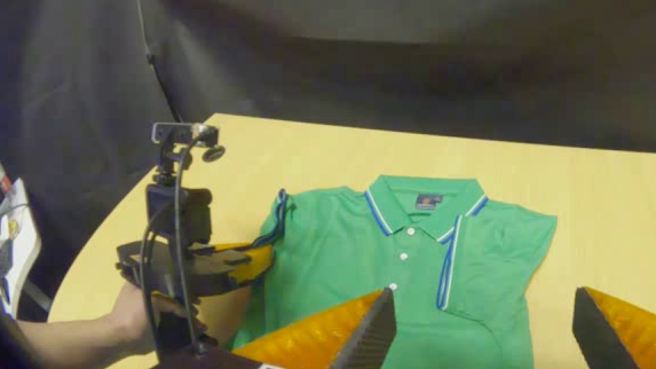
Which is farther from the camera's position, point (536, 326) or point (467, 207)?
point (467, 207)

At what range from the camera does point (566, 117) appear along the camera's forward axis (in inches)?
19.86

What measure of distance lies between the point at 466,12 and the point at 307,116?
0.479 m

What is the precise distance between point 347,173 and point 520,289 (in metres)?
0.345

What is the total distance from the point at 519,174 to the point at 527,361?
0.327 m

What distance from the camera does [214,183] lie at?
2.243 ft

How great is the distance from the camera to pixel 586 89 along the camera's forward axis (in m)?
0.444

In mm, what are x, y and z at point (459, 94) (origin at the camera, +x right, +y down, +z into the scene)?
(227, -180, 594)

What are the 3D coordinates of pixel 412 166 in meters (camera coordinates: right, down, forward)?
(0.137, -0.033, 0.582)

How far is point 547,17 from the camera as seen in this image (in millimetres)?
395

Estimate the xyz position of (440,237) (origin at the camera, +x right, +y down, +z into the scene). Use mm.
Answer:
(140, 79, 452)

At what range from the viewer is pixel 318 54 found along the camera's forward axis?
69.1cm

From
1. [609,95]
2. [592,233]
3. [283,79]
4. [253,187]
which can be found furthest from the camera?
[283,79]

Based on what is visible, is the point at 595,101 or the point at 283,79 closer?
the point at 595,101

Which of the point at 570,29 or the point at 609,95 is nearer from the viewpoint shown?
the point at 570,29

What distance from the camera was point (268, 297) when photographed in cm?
45.1

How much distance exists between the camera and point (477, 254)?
411 millimetres

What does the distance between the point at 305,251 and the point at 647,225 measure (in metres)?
0.470

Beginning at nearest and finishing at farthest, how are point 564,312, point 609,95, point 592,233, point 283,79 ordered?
point 564,312 → point 592,233 → point 609,95 → point 283,79

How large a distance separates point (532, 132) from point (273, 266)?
50.1cm

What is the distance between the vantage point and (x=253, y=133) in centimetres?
79.1

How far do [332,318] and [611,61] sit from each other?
0.540 m

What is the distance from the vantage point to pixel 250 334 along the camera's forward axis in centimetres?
42.2
